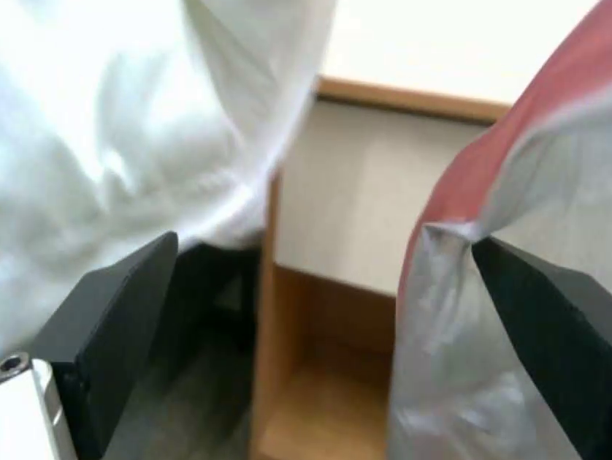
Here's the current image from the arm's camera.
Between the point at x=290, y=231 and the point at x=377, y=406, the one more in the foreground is the point at x=290, y=231.
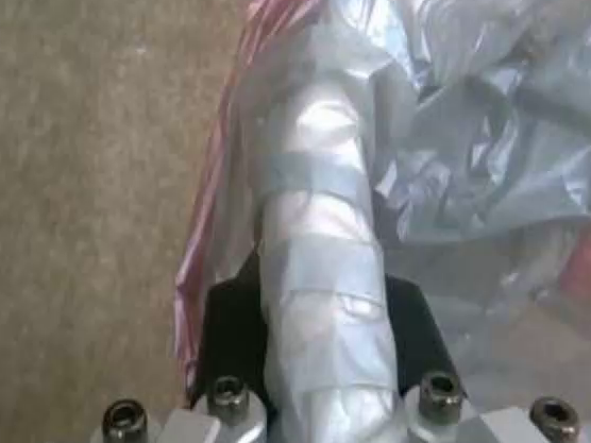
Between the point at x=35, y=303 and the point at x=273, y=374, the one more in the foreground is the point at x=273, y=374.
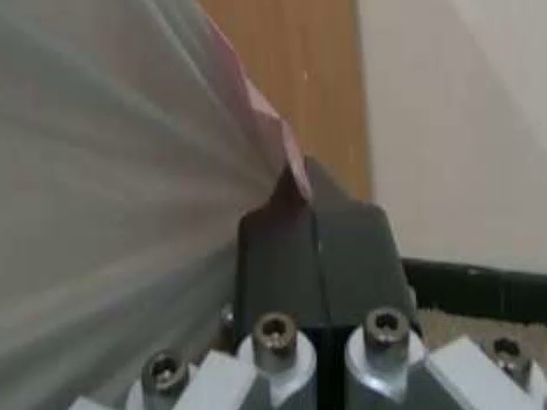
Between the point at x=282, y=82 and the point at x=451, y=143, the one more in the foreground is the point at x=282, y=82.
